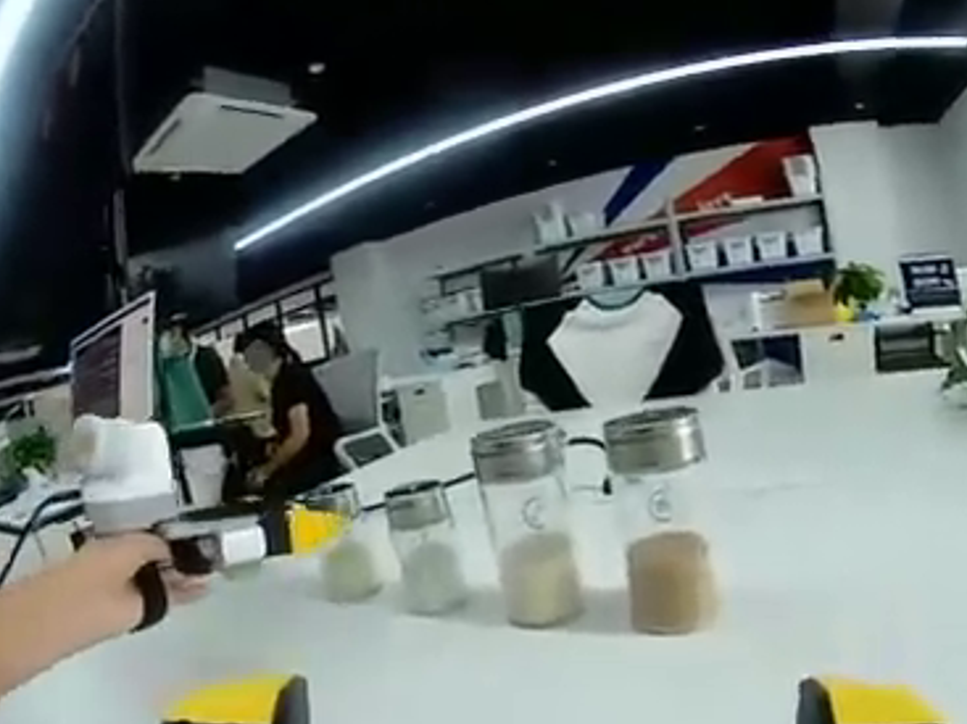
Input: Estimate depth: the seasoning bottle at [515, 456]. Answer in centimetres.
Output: The seasoning bottle at [515, 456] sits about 31.5 cm away.
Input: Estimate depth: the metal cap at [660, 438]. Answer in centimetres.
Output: The metal cap at [660, 438] sits about 27.9 cm away.
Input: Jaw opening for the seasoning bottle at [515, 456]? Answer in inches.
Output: The seasoning bottle at [515, 456]: about 1.8 in.
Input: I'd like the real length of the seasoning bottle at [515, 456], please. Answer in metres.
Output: Probably 0.126 m.
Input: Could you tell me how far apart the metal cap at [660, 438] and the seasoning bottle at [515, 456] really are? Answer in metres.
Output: Estimated: 0.085 m.
